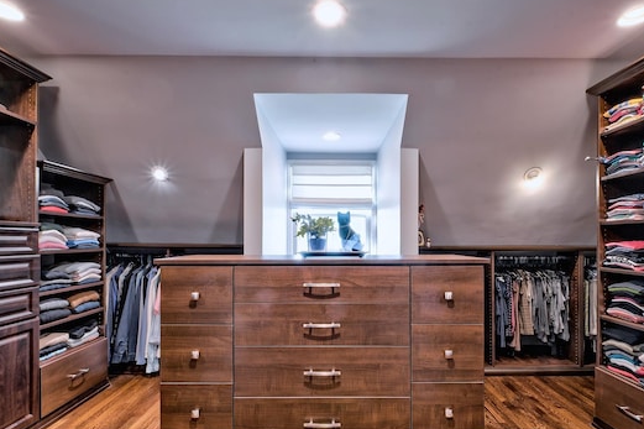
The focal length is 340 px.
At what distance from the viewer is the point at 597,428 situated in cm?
207

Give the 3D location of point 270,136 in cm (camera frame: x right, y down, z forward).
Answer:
(-46, -69, 307)

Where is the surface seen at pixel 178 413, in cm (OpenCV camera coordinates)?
(-61, 85, 140)

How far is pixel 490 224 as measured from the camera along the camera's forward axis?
320 centimetres

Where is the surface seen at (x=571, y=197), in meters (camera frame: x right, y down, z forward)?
(2.26, -0.15, 3.03)

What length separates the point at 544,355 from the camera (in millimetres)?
3238

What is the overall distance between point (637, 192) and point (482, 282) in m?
1.66

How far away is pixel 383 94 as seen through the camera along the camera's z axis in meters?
2.58

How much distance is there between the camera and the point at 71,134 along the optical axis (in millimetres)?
2822

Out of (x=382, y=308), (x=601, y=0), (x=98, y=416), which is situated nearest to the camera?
(x=382, y=308)

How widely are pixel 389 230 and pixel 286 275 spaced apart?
6.42ft

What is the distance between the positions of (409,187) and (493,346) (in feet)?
5.43

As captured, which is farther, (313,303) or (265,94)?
(265,94)

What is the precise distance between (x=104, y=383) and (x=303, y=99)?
9.27ft

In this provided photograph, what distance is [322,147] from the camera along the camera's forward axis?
12.2ft

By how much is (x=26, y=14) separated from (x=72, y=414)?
2.57 meters

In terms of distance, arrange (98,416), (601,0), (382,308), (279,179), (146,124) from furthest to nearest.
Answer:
(279,179) > (146,124) > (98,416) > (601,0) > (382,308)

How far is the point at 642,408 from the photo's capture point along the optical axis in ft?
5.86

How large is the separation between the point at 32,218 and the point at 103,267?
839 mm

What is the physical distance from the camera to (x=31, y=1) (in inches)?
75.6

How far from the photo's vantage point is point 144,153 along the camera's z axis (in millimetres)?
2909

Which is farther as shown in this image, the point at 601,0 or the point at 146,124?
the point at 146,124
